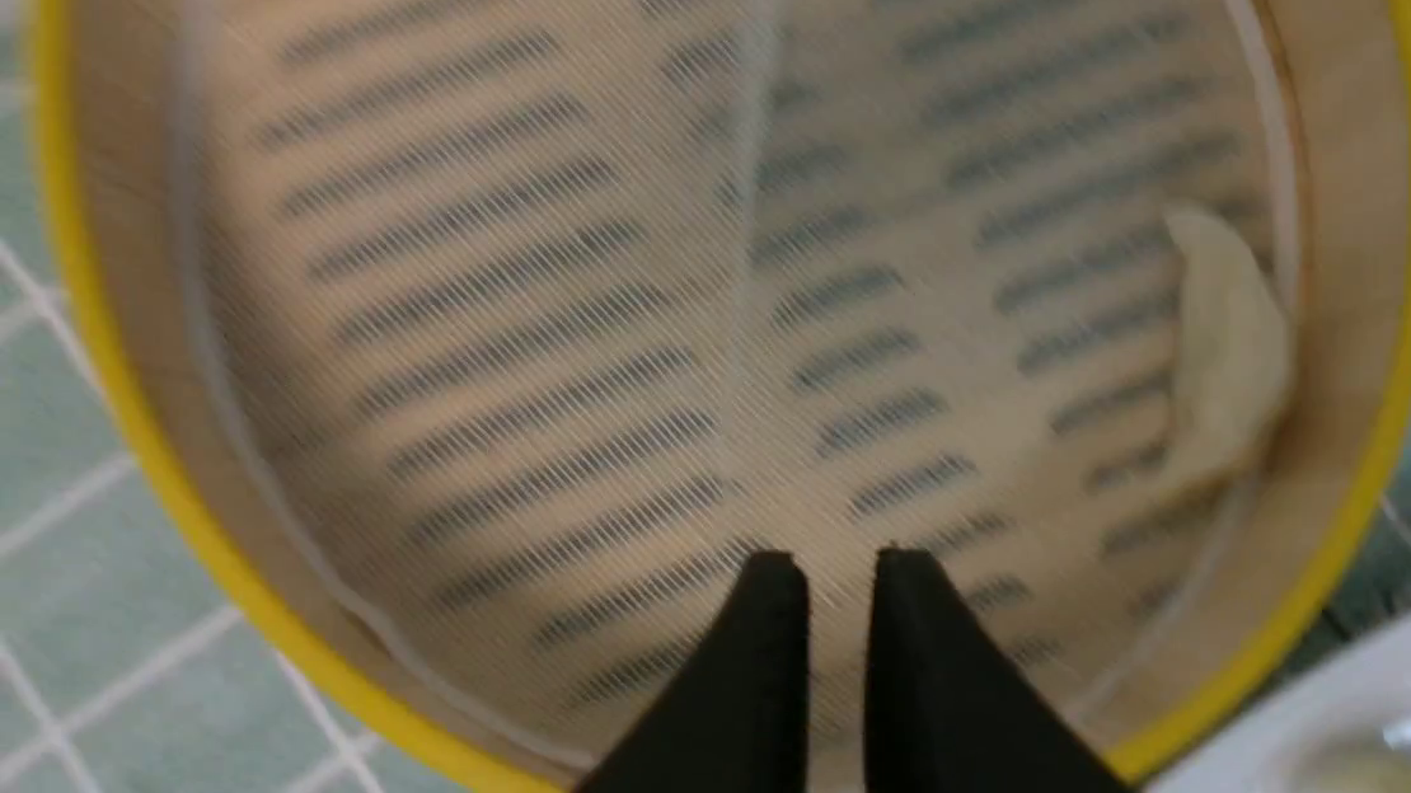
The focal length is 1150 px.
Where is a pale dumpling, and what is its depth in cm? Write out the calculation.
Pixel: (1220, 350)
Edges: (1215, 482), (1233, 229)
Size in pixels = sqrt((1233 - 1215)^2 + (482 - 229)^2) = 254 px
Actual size ≈ 5.5 cm
Depth = focal length * actual size / size in pixels = 1150 * 5.5 / 254 = 24.9 cm
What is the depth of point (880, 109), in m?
0.243
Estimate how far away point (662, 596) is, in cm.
23.3
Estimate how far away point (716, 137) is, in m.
0.237
